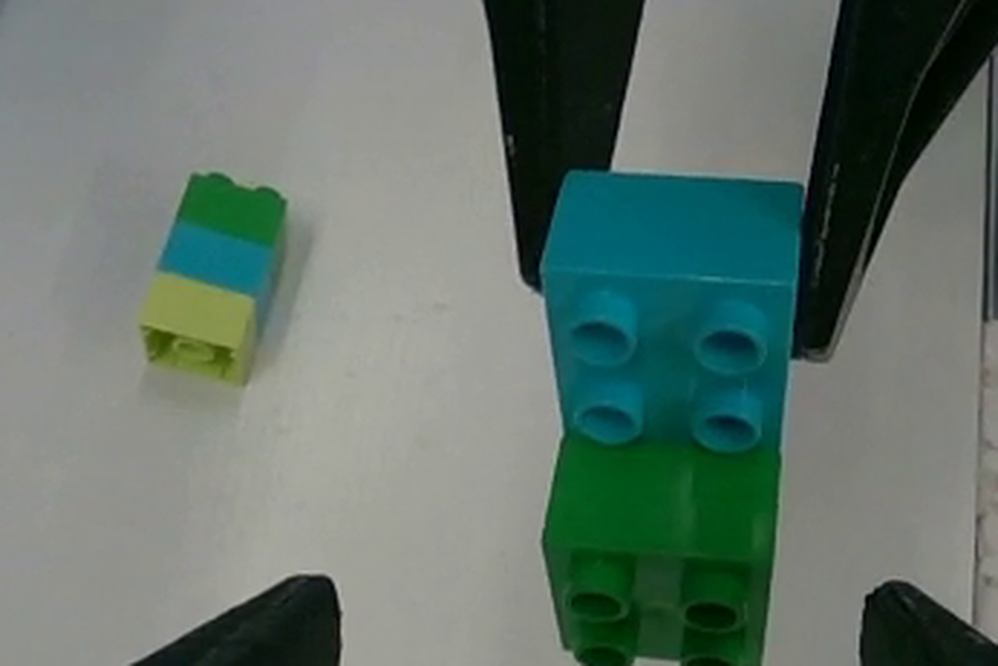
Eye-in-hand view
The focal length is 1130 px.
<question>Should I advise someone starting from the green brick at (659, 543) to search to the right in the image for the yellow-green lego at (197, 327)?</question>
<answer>No</answer>
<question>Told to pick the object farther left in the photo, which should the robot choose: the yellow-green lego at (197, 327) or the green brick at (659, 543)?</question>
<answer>The yellow-green lego</answer>
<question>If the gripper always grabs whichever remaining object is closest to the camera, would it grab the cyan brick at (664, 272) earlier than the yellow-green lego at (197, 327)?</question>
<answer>Yes</answer>
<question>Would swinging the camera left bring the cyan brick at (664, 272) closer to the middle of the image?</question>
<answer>No</answer>
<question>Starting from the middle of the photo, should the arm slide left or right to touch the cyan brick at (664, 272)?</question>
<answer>Right</answer>
